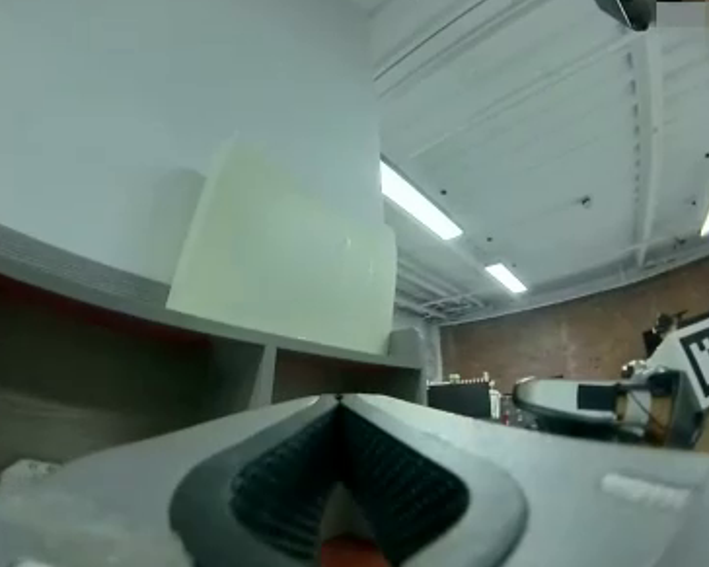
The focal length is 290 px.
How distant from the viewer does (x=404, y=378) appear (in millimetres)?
428

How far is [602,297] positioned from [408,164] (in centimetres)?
421.1

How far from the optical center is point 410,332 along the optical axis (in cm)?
45.1

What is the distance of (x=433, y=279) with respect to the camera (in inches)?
163.89

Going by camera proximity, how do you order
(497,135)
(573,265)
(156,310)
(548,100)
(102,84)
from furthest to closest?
(573,265) > (497,135) > (548,100) > (102,84) > (156,310)

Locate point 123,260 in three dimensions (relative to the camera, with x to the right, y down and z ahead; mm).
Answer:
(-262, -21, 278)

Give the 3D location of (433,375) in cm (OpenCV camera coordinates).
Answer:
(136.6, 159.6, 501.6)

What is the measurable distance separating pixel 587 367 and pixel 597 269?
5.061 feet

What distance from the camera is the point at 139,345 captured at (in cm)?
27.0

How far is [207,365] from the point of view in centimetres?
31.6

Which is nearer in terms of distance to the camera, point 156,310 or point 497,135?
point 156,310

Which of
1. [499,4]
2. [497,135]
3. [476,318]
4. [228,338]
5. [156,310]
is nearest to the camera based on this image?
[156,310]

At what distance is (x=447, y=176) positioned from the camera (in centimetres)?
231.7

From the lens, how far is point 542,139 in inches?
74.22

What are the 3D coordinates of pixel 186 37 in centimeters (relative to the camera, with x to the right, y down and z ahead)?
(-31.0, -45.3, 38.3)

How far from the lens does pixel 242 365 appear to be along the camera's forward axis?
26.0cm

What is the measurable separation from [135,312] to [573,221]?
12.564 feet

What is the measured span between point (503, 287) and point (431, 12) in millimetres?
4174

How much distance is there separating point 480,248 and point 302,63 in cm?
328.5

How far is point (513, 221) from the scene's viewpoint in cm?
291.5

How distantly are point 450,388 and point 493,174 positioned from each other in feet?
6.040

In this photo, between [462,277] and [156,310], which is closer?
[156,310]
